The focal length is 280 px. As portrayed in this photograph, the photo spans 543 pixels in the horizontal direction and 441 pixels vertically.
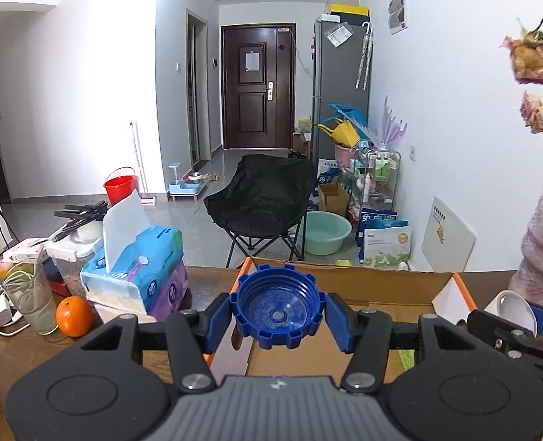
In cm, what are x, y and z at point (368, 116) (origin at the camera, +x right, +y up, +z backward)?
(95.0, 104.4, -254.6)

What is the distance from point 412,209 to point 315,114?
1533 mm

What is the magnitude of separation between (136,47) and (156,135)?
884mm

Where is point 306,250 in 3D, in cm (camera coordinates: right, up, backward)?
(22.9, -19.6, -181.1)

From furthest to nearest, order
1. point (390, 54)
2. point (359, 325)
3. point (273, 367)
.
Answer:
point (390, 54) → point (273, 367) → point (359, 325)

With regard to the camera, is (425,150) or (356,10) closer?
(425,150)

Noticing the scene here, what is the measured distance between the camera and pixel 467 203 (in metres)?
0.975

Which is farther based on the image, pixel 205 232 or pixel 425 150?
pixel 205 232

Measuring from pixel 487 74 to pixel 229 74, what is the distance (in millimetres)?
4009

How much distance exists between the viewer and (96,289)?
0.298 metres

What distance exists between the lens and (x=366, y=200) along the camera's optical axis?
1859 millimetres

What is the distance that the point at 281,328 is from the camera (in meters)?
0.145

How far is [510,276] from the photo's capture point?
17.39 inches

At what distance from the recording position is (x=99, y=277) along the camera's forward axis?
28.7 cm

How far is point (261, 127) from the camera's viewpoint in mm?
4386

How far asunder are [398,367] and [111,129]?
288.5cm

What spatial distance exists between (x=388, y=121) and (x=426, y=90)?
26.19 inches

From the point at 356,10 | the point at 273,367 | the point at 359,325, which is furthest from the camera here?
the point at 356,10

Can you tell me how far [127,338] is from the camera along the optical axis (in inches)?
2.96

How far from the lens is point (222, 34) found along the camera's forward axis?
369.7 cm

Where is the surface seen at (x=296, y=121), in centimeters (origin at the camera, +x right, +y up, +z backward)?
(39.3, 157.3, -428.2)

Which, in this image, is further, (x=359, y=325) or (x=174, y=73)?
(x=174, y=73)

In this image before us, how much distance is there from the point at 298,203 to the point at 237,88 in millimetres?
3385
